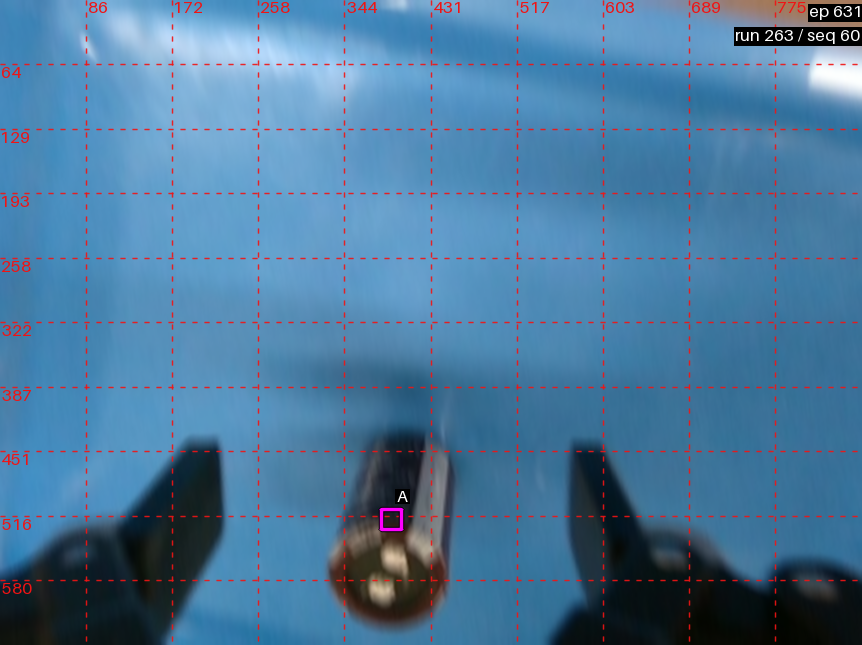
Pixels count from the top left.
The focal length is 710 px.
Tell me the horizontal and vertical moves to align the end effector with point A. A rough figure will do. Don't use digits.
Zero centimetres to the left, then one centimetre down

